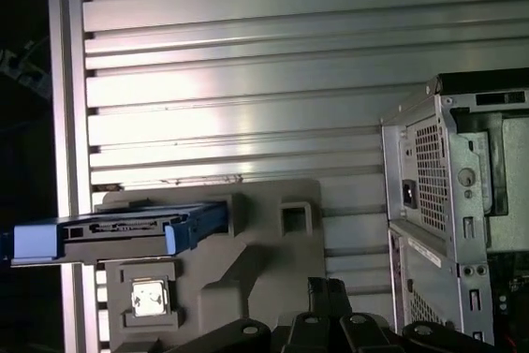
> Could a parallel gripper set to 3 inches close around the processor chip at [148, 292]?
Yes.
